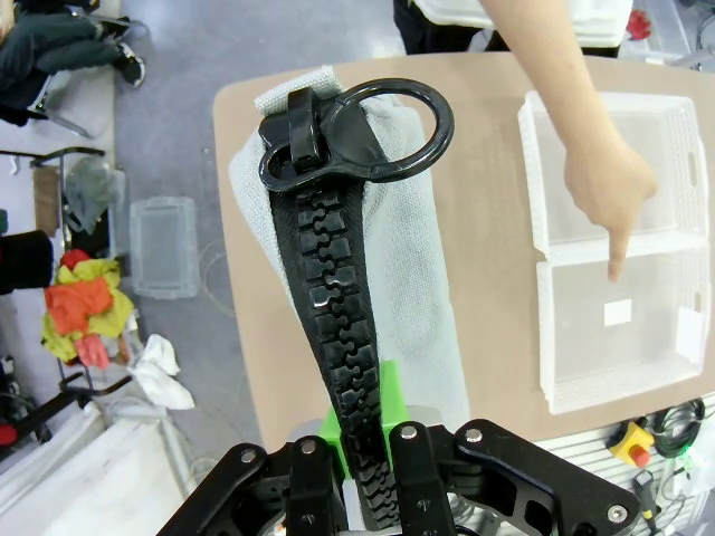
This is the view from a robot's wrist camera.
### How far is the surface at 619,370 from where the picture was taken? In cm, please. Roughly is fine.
About 54 cm.

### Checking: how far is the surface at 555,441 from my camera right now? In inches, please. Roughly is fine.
About 28 in.

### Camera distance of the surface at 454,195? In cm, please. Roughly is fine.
About 53 cm.

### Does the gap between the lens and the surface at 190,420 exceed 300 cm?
No.

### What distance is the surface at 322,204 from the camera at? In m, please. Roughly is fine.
About 0.10 m.

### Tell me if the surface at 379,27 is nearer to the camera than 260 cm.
Yes.

